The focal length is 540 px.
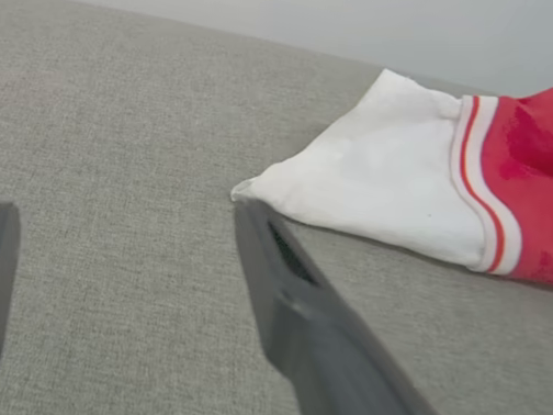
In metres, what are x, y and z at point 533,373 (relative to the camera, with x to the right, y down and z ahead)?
(0.108, 0.072, 0.270)

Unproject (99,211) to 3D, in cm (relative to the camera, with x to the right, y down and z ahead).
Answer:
(-8.4, 0.2, 25.0)

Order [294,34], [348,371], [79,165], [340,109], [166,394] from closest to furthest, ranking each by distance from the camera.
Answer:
[348,371]
[166,394]
[79,165]
[340,109]
[294,34]

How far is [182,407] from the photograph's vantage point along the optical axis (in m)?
0.203

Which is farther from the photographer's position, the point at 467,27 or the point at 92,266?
the point at 467,27

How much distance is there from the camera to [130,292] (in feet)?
0.740

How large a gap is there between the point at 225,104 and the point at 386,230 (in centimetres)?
13.2

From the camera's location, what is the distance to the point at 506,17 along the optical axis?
0.675 m

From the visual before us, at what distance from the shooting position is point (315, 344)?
0.259 feet

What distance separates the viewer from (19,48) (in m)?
0.340

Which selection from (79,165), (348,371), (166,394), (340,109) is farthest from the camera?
(340,109)

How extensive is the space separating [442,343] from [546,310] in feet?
0.222

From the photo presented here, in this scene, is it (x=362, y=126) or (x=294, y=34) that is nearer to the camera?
(x=362, y=126)

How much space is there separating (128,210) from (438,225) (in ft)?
0.486

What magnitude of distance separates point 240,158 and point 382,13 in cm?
41.7

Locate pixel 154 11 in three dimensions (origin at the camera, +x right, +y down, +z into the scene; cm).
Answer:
(-14.1, -23.3, 61.5)

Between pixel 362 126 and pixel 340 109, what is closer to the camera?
pixel 362 126

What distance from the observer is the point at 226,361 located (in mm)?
221

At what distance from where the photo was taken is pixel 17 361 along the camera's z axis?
0.623 ft

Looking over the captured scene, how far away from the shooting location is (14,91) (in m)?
0.299

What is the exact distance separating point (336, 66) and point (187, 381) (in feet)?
1.060

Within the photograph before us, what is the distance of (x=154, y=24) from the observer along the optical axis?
0.440m

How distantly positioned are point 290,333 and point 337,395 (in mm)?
14
